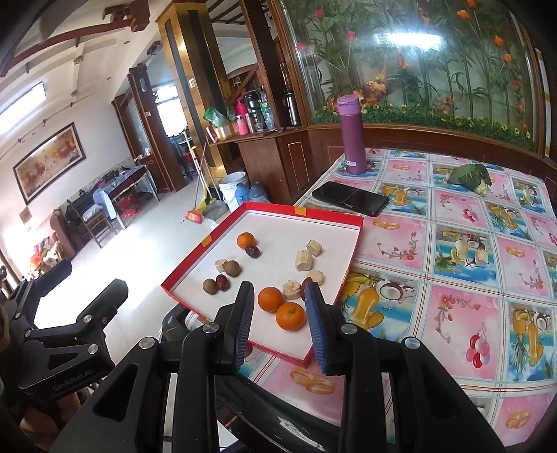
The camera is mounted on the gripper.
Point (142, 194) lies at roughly 143 inches from the camera.
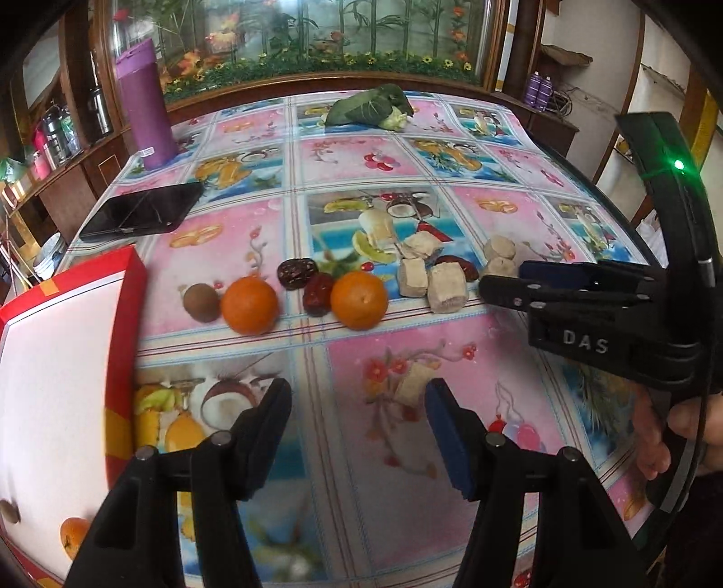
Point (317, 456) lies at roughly 5 inches from the camera.
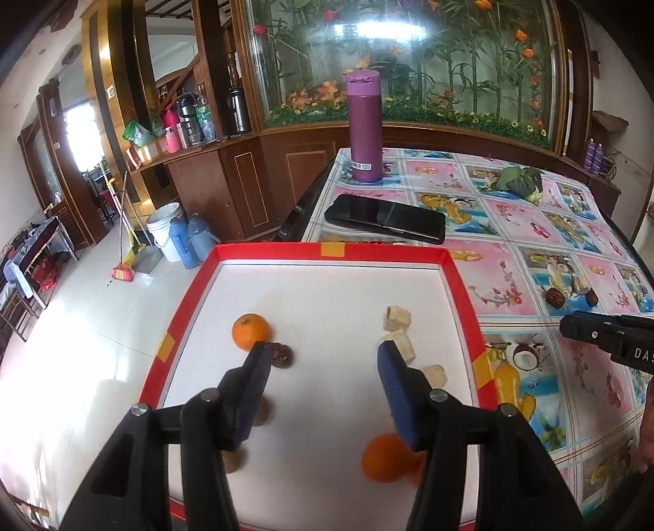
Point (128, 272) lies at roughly 61 inches from the camera.
